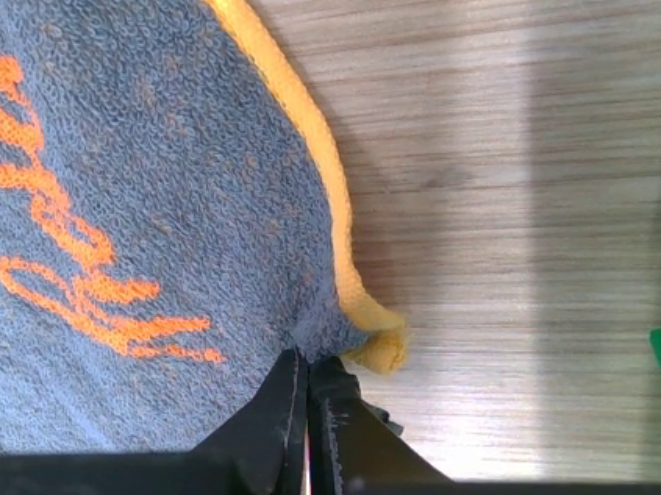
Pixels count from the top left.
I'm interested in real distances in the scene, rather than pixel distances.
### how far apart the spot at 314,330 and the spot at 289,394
3.2 centimeters.

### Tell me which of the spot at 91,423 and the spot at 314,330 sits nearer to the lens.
The spot at 314,330.

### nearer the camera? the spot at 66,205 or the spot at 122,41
The spot at 122,41.

